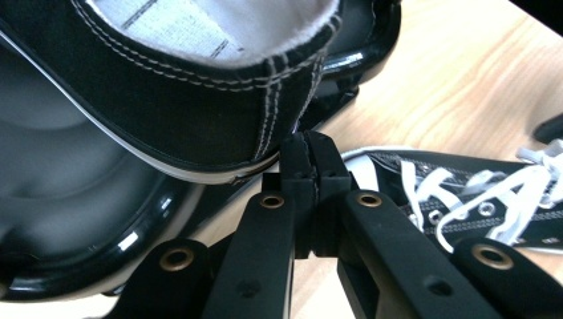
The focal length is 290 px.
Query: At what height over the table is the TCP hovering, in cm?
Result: 13.9 cm
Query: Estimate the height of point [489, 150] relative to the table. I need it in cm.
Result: 0.0 cm
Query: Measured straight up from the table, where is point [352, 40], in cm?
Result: 9.9 cm
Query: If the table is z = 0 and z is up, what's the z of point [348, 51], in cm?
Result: 10.5 cm
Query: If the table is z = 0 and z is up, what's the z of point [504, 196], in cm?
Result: 7.6 cm
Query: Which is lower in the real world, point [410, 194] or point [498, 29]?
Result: point [498, 29]
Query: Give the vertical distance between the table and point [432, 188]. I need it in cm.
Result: 5.5 cm
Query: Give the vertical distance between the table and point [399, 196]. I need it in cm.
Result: 4.9 cm
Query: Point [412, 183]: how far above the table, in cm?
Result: 5.3 cm
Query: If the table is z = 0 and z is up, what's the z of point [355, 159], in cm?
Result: 3.9 cm
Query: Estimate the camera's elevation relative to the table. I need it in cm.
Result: 23.6 cm
